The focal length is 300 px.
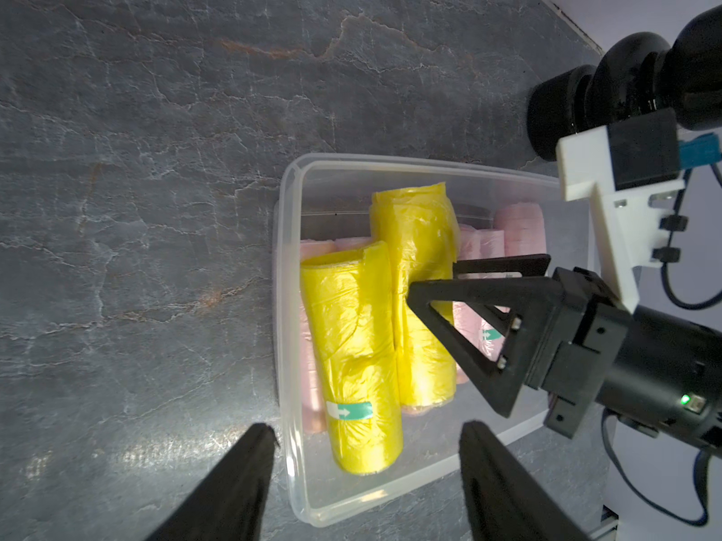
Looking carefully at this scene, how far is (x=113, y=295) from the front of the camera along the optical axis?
0.637 feet

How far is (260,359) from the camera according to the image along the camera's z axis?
0.241 meters

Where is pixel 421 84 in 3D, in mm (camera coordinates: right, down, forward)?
(58, -166, 287)

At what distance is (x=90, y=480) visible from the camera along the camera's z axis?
0.648 feet

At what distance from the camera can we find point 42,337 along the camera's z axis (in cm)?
18.0

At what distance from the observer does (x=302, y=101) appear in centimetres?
23.7

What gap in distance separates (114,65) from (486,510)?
10.79 inches

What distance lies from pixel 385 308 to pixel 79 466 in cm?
21.6

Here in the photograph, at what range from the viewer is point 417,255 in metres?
0.187

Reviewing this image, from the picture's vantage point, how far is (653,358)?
0.135 meters

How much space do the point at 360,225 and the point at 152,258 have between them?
0.157 meters

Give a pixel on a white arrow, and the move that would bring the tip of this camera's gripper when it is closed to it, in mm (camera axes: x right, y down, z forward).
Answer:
(346,412), offset (-8, 28, 82)

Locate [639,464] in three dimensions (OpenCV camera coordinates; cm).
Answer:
(50.0, 32.6, 54.8)

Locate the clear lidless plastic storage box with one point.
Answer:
(290, 300)

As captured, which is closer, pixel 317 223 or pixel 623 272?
pixel 623 272

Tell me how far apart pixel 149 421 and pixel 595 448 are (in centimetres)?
64.3

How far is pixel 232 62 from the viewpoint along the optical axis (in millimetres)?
213

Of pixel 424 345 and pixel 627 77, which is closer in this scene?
pixel 424 345

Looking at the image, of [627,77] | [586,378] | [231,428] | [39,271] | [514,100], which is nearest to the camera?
[586,378]
